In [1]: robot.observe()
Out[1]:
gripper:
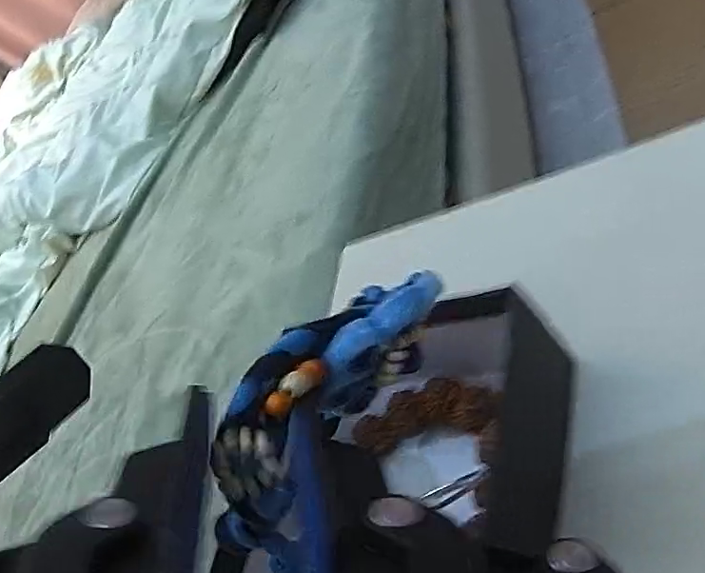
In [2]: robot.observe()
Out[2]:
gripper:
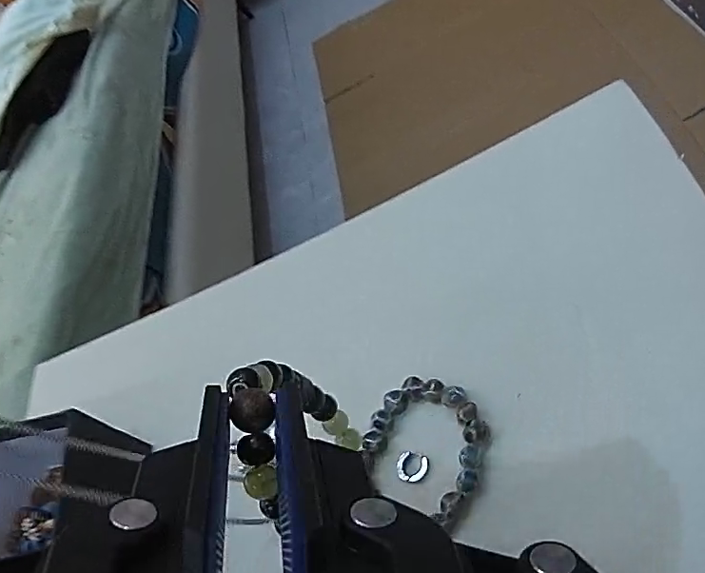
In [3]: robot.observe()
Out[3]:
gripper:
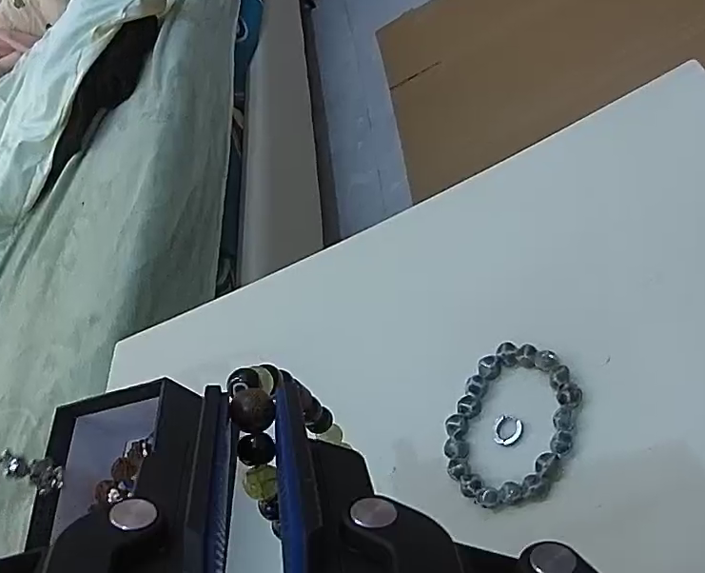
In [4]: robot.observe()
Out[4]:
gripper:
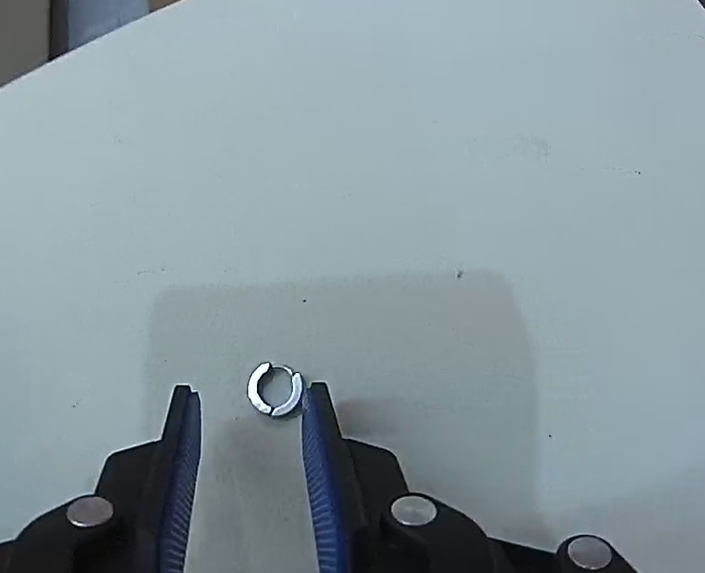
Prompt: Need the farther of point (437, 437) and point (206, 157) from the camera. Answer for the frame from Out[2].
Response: point (206, 157)

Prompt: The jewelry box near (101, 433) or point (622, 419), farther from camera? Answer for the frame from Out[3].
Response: the jewelry box near (101, 433)

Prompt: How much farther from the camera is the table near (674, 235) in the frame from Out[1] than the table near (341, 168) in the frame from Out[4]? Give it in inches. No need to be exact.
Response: 2 inches

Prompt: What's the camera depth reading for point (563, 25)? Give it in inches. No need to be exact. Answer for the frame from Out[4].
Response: 6 inches

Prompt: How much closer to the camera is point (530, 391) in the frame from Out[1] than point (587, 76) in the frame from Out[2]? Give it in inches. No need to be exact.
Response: 27 inches

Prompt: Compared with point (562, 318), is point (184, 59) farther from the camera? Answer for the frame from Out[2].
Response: yes

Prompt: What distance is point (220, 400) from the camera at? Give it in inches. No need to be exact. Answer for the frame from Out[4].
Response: 6 inches

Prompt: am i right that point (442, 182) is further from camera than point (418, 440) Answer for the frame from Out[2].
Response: yes

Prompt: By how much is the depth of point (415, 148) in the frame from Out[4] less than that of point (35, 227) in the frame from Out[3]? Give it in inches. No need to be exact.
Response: 22 inches

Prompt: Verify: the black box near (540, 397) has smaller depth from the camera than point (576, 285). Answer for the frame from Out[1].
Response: yes

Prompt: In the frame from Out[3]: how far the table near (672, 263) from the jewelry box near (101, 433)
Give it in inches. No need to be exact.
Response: 13 inches

